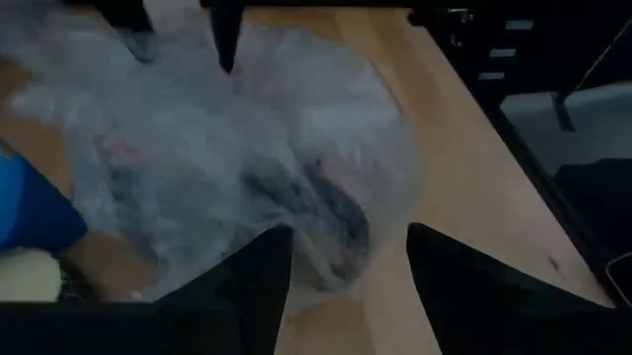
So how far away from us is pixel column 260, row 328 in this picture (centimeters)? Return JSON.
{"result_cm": 7.0}

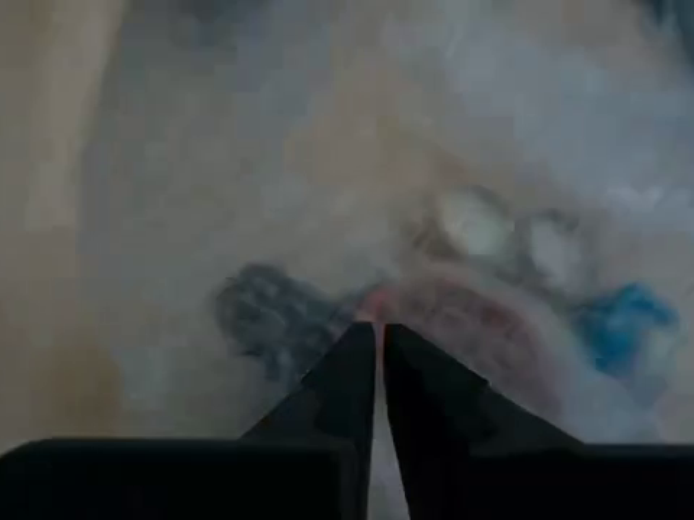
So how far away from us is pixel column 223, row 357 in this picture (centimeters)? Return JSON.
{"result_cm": 23.9}

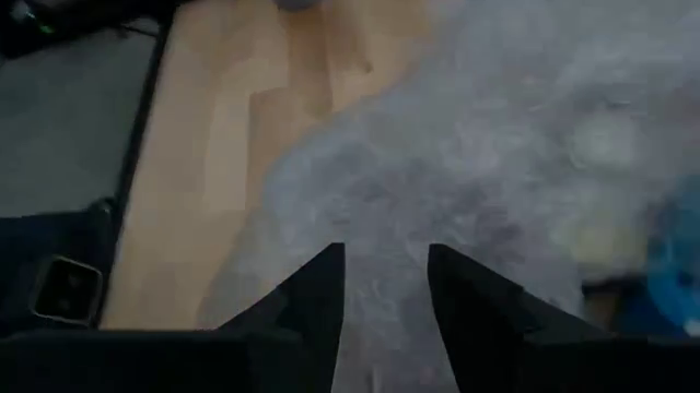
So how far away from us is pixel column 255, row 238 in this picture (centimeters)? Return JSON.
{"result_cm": 28.1}

